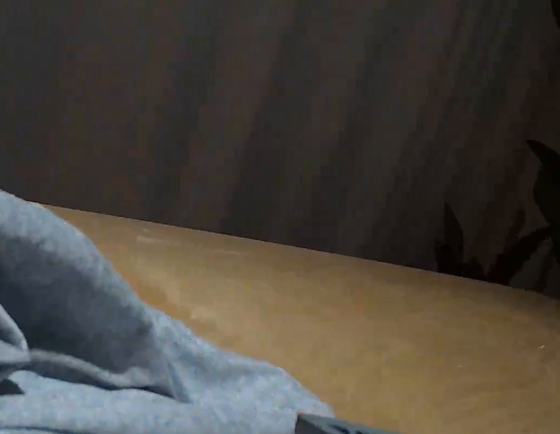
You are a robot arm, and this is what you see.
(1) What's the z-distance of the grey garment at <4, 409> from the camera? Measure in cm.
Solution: 10.1 centimeters, roughly.
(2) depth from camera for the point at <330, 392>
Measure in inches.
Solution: Roughly 9.9 inches.
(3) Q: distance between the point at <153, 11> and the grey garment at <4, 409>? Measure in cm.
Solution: About 88.4 centimeters apart.
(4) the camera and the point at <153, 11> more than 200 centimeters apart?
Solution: No
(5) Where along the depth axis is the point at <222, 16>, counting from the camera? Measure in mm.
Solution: I'd estimate 944 millimeters.
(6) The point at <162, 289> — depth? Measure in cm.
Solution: The point at <162, 289> sits about 29.3 centimeters away.
